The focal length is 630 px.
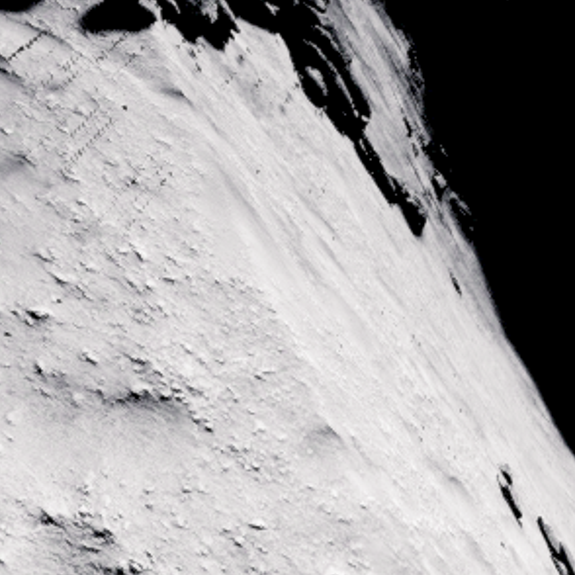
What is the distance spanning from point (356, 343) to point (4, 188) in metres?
4.16

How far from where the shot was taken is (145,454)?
375 centimetres

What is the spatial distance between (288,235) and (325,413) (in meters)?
2.95

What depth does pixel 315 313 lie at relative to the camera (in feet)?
21.3

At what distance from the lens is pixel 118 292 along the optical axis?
4.49 m

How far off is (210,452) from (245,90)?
23.5ft

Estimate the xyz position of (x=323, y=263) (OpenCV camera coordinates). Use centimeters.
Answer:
(49, -32, 809)

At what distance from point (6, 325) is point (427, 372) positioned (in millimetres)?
7213

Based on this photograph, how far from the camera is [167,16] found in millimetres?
8548

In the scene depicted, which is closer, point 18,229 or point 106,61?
point 18,229

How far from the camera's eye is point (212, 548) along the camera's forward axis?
3598mm

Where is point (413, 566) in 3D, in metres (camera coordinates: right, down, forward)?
(0.96, 2.10, 4.66)

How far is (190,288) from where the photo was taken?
4.97 meters

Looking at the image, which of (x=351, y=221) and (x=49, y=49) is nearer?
(x=49, y=49)

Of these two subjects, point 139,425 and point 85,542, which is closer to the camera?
point 85,542

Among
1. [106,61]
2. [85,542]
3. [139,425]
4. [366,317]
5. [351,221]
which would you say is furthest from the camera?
[351,221]

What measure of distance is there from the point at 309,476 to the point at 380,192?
11.6 metres

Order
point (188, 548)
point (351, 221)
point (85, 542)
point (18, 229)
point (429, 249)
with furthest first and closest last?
point (429, 249)
point (351, 221)
point (18, 229)
point (188, 548)
point (85, 542)

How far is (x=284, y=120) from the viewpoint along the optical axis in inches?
423

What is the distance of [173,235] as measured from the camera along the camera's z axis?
5.28 m

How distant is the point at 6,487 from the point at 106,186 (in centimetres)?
271

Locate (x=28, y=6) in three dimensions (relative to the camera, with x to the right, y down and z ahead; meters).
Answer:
(-2.59, -2.83, 6.54)

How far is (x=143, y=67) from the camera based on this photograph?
22.8 feet
